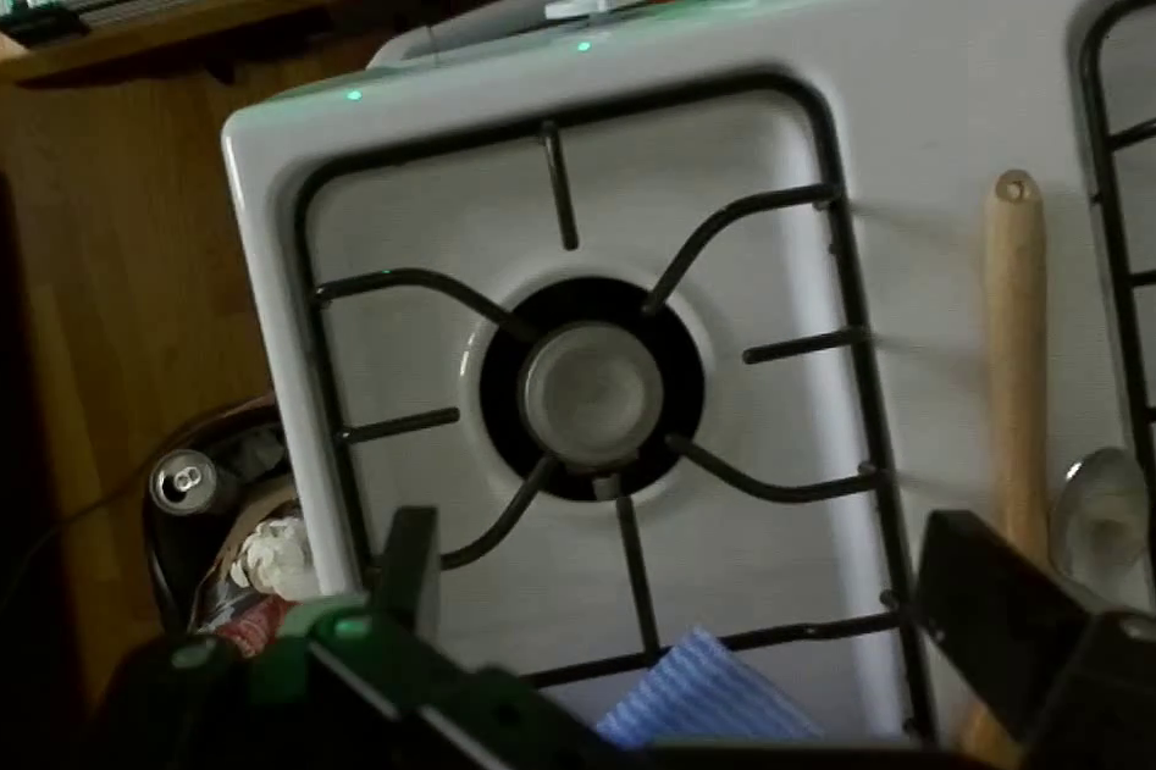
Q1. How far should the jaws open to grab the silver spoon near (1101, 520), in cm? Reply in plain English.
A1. To fit around the silver spoon near (1101, 520), the fingers should spread 4.2 centimeters.

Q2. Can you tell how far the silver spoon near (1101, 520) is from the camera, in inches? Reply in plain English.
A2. From the viewpoint of this photo, the silver spoon near (1101, 520) is 14.6 inches away.

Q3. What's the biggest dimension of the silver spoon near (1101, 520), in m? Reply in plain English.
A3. The estimate for the length of the silver spoon near (1101, 520) is 0.062 meters.

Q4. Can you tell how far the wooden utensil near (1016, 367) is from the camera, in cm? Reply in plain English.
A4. Measured from the camera, the wooden utensil near (1016, 367) is 36.6 centimeters away.

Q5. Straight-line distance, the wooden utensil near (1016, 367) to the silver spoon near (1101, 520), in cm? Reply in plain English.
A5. The straight-line distance between the wooden utensil near (1016, 367) and the silver spoon near (1101, 520) is 7.4 centimeters.

